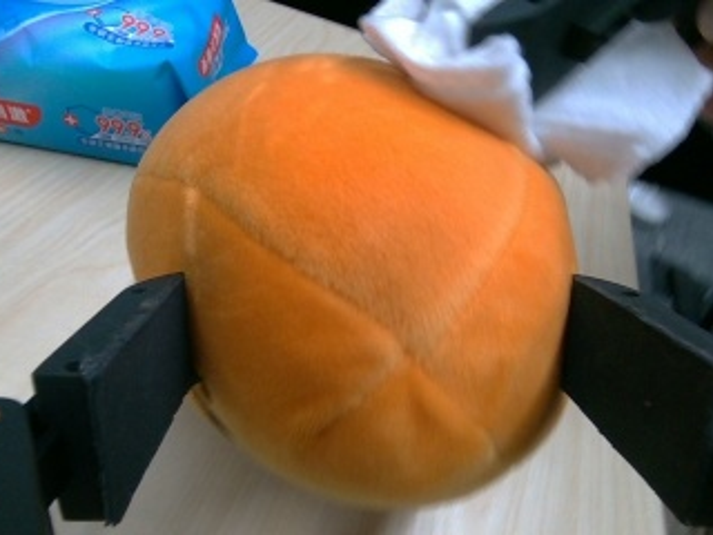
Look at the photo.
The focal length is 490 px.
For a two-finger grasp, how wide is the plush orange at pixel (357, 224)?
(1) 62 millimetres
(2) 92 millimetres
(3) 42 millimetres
(2) 92 millimetres
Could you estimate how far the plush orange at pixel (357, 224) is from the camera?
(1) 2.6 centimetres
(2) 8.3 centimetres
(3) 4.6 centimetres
(2) 8.3 centimetres
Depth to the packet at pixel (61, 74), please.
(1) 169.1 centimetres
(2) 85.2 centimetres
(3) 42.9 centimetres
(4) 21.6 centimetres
(4) 21.6 centimetres
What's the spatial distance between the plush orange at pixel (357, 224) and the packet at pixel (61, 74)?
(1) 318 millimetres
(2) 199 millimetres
(2) 199 millimetres
